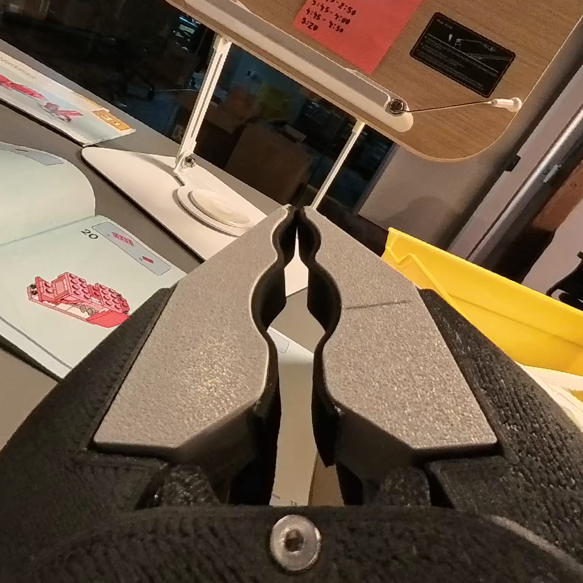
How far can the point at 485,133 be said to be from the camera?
30.8cm

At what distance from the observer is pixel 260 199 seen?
1.734 ft

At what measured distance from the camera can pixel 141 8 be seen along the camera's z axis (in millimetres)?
3617

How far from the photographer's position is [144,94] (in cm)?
364.6

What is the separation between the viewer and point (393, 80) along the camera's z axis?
1.033ft

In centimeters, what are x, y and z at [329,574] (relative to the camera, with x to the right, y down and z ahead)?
(0.4, 3.1, 5.1)

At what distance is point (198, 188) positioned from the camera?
0.42 m

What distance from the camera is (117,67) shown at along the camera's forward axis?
3.68m

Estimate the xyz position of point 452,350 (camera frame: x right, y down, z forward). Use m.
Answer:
(0.031, 0.010, 0.082)

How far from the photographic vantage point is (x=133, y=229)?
0.31 meters
